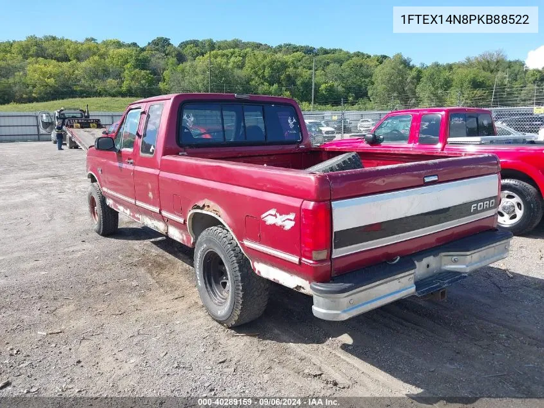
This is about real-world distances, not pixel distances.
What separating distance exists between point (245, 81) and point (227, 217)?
69.8 metres

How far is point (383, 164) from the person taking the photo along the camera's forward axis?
483cm

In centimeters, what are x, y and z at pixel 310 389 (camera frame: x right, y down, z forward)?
(26, 123, 286)

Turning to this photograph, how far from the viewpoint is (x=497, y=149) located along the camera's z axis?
639cm

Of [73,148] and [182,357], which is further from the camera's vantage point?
[73,148]

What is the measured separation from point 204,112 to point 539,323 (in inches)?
149

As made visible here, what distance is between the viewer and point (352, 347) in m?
3.39

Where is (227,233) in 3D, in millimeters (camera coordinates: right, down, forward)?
(-365, 241, 3517)

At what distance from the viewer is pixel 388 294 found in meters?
2.88

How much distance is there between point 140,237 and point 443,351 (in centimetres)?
477

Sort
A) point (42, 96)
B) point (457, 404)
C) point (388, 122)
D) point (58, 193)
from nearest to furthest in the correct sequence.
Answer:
point (457, 404)
point (388, 122)
point (58, 193)
point (42, 96)

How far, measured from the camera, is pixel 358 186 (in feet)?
9.07

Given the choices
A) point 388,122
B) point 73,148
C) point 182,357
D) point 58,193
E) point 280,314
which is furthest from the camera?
point 73,148

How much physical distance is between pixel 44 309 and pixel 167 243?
231 cm

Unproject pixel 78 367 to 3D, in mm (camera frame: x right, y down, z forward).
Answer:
(-1430, 1207, 3196)

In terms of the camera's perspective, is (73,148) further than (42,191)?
Yes

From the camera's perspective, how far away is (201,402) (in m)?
2.77

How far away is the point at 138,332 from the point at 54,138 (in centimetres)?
2697

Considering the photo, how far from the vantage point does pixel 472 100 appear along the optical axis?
33074 millimetres

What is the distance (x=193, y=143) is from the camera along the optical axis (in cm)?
456

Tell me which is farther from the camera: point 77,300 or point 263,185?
point 77,300

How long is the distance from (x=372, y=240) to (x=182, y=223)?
1.97 meters

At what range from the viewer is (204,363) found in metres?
3.21
